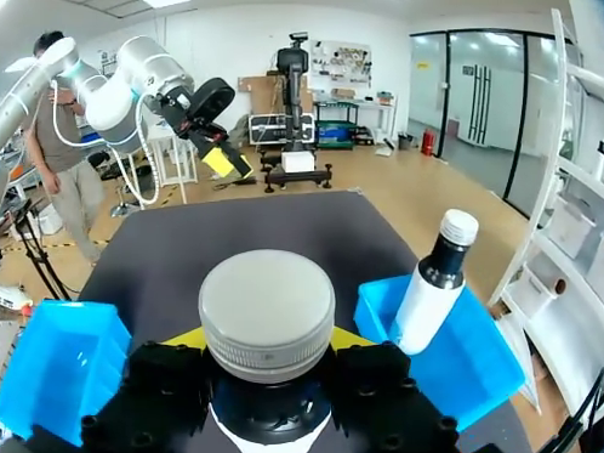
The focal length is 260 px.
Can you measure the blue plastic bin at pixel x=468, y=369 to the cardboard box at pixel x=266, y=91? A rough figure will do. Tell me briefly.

About 393 centimetres apart.

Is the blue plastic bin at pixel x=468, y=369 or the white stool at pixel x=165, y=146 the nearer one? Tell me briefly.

The blue plastic bin is closer to the camera.

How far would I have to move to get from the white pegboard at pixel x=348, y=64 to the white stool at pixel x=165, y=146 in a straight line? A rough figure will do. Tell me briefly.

They're about 316 centimetres apart.

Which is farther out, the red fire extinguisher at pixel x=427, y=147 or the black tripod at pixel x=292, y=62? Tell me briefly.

I think the red fire extinguisher.

